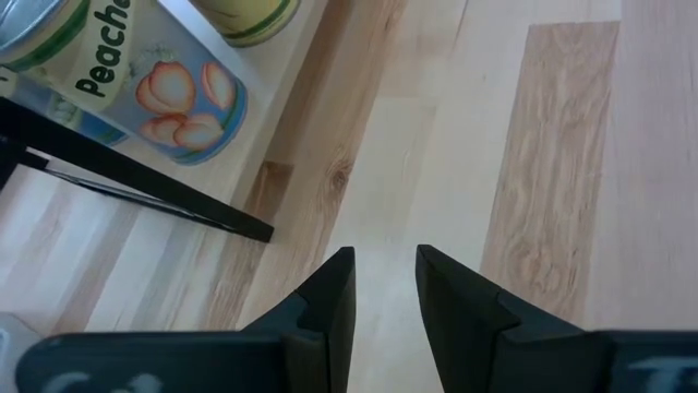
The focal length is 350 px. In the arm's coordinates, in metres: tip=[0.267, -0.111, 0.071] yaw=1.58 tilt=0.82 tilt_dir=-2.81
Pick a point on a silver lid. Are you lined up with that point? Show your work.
Silver lid: pixel (20, 26)
Where the gripper would land, going straight down: (425, 299)
Error right in the image ≈ -0.117 m
Error up in the image ≈ 0.083 m
Image right, in the arm's axes = (cos(yaw), sin(yaw)) = (cos(1.58), sin(1.58)) = (-0.009, 1.000)
Image up, in the arm's axes = (-sin(yaw), cos(yaw)) = (-1.000, -0.009)
Move = error right × image right + error up × image up = -0.117 × (-0.009, 1.000) + 0.083 × (-1.000, -0.009) = (-0.082, -0.118) m
Goal = tip + move = (0.267, -0.111) + (-0.082, -0.118) = (0.185, -0.229) m
Length of the move = √((-0.082)² + (-0.118)²) = 0.144 m
Lined up (within 0.02 m)? 0.144 ≥ 0.02, so no
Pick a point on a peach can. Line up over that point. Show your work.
Peach can: pixel (110, 50)
Where the gripper would land, going straight down: (425, 299)
Error right in the image ≈ -0.105 m
Error up in the image ≈ 0.090 m
Image right, in the arm's axes = (cos(yaw), sin(yaw)) = (cos(1.58), sin(1.58)) = (-0.009, 1.000)
Image up, in the arm's axes = (-sin(yaw), cos(yaw)) = (-1.000, -0.009)
Move = error right × image right + error up × image up = -0.105 × (-0.009, 1.000) + 0.090 × (-1.000, -0.009) = (-0.089, -0.106) m
Goal = tip + move = (0.267, -0.111) + (-0.089, -0.106) = (0.178, -0.217) m
Length of the move = √((-0.089)² + (-0.106)²) = 0.138 m
Lined up already (within 0.02 m)? 0.138 ≥ 0.02, so no
